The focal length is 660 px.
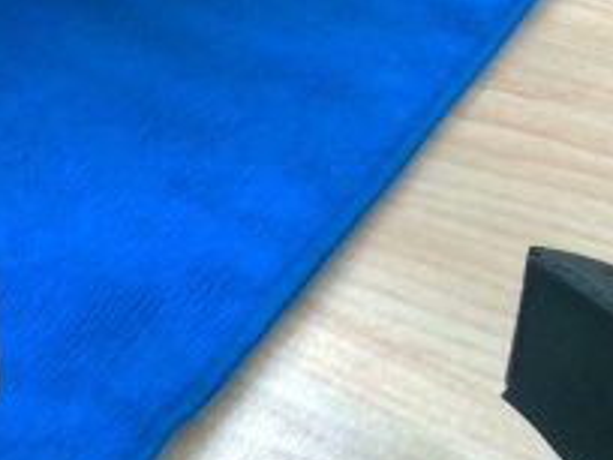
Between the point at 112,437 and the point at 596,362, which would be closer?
the point at 596,362

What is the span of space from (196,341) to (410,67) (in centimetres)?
10.1

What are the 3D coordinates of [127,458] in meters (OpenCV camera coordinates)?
(-0.036, 0.046, 0.126)

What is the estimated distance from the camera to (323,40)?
0.645ft

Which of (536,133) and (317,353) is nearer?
(317,353)

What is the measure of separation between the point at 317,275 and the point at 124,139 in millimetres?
63

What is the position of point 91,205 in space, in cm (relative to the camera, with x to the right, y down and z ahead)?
(-5.4, -0.6, 15.8)

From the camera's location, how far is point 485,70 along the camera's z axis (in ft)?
0.650

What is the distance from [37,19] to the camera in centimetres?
19.6

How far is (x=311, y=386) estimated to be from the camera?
5.59 inches

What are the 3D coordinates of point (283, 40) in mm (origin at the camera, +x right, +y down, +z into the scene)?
(-7, -56, 196)

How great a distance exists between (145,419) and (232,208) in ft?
0.182

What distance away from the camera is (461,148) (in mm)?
181

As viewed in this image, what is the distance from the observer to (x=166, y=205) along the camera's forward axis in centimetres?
16.0

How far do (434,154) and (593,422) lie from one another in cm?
10.4

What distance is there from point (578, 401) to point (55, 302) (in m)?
0.106

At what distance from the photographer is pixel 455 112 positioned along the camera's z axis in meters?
0.189

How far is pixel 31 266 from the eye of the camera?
147mm

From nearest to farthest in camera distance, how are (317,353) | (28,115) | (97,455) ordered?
(97,455) < (317,353) < (28,115)

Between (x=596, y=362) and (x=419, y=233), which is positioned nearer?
(x=596, y=362)

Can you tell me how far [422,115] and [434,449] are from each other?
3.45 inches

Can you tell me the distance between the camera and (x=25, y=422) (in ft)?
0.414

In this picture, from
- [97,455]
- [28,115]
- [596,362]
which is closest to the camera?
[596,362]
